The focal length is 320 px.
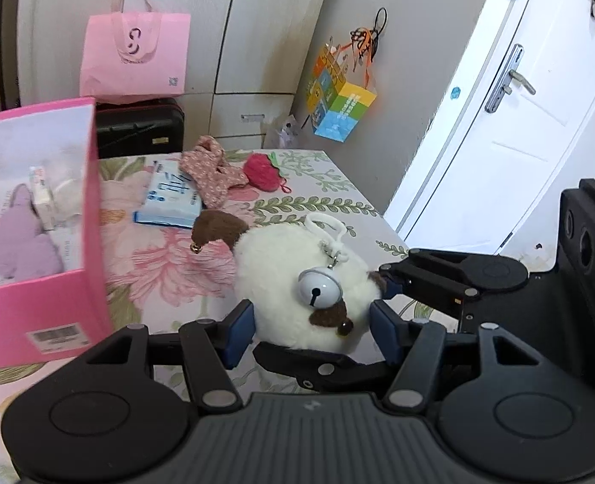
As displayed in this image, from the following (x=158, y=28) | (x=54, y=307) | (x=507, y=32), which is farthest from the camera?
(x=158, y=28)

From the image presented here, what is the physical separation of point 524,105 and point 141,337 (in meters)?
1.083

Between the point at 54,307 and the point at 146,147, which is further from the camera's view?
the point at 146,147

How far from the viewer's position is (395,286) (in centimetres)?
19.5

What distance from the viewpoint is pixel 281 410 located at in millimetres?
57

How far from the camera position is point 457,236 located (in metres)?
1.148

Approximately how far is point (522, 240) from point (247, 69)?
5.012 feet

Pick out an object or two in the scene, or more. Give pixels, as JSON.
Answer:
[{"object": "open pink cardboard box", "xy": [30, 310]}]

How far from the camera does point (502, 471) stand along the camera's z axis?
34mm

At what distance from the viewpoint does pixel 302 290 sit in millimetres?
144

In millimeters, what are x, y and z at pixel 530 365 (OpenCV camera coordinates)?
(64, 35, 65)

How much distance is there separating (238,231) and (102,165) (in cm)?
33.7

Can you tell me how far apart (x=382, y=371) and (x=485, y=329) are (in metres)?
0.048

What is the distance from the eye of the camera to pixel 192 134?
111.3cm

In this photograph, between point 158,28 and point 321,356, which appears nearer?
point 321,356

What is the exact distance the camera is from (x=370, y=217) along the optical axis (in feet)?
1.551

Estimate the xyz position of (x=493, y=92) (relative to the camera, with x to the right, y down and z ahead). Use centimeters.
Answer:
(51.4, -39.1, 65.3)

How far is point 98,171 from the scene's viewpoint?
38.0 cm
